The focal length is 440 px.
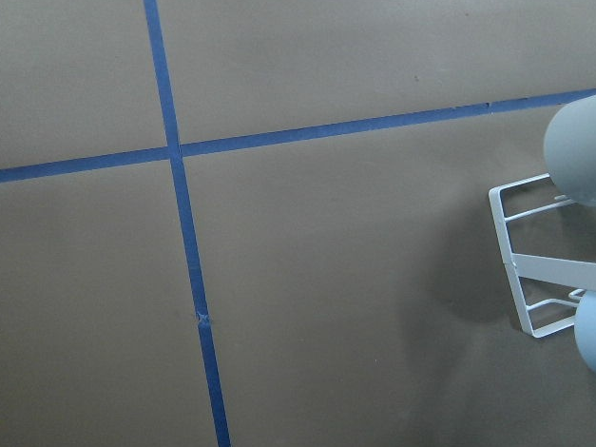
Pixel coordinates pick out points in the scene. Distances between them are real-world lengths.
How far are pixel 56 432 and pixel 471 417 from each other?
339 mm

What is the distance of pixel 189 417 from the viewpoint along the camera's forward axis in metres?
0.35

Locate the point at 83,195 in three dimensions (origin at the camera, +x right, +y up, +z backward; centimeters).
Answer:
(-16.6, 2.2, -34.1)

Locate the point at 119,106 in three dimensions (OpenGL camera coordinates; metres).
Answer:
(-0.139, 0.091, -0.344)

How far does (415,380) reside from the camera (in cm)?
37.4

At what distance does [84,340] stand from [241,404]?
13.3 cm

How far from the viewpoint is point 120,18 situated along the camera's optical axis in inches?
13.55

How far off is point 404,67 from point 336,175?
0.357 feet

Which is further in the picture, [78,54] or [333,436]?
[333,436]

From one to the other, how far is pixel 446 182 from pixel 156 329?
26.7 cm

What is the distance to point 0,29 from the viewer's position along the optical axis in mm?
334

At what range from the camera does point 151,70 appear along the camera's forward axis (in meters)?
0.35

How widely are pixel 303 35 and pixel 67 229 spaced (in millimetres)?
242

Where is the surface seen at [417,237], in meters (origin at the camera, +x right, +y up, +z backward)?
(0.101, -0.012, -0.374)

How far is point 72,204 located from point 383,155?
0.821ft

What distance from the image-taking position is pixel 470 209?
14.94 inches

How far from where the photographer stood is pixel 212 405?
353 mm

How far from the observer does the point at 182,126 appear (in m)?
0.35

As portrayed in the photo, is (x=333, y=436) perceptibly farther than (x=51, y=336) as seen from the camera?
Yes

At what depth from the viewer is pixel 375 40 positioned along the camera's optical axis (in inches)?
14.52
